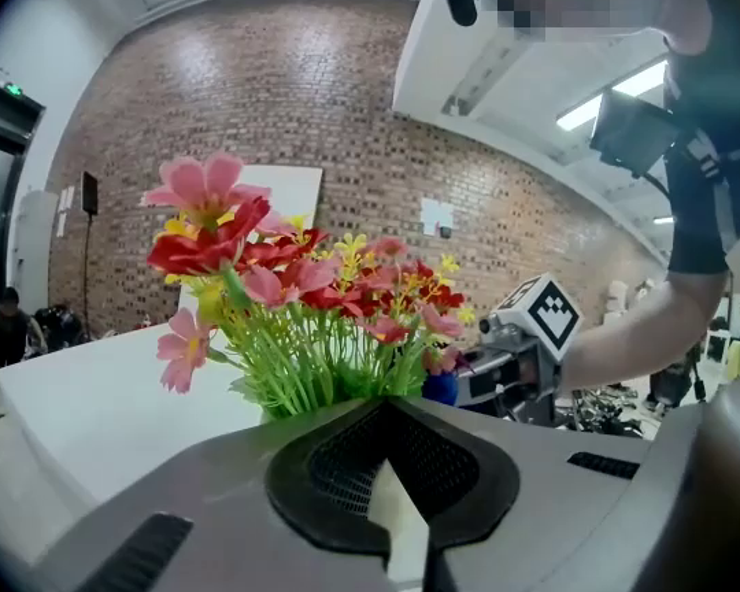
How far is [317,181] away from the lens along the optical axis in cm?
140.6

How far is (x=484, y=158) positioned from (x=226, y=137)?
2.38m

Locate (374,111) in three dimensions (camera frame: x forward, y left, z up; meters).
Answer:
(1.483, -0.022, 1.647)

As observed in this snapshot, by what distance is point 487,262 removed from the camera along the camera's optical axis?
1.74 metres

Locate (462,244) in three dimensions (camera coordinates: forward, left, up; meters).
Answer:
(1.689, -0.810, 0.455)

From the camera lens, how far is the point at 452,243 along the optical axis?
1675mm

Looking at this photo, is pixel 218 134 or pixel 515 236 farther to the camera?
pixel 515 236

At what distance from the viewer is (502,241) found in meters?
1.74

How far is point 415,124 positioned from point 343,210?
1106mm

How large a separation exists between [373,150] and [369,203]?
0.49 m

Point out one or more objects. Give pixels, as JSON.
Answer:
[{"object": "green stems", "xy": [309, 366]}]

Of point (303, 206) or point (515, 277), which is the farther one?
point (515, 277)

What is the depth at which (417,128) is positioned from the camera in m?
1.55

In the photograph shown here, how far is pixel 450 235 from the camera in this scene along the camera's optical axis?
1665 millimetres

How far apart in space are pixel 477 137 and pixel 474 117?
234mm

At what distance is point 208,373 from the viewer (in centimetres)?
112.2

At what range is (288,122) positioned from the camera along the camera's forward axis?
1389 millimetres
